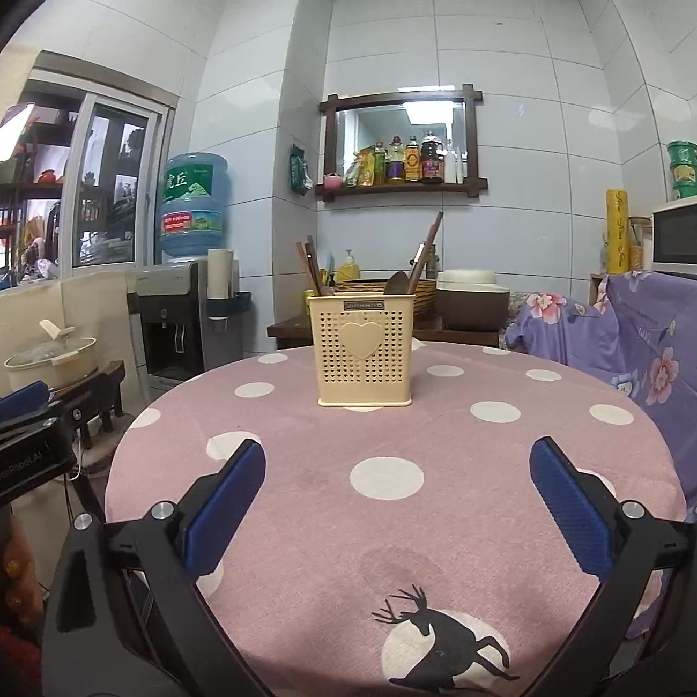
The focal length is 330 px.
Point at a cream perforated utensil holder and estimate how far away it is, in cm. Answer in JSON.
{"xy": [362, 332], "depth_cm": 43.1}
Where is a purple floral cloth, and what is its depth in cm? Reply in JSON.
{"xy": [678, 356], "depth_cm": 59.4}
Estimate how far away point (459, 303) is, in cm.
96.3
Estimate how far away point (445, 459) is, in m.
0.32
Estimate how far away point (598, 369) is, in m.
0.91
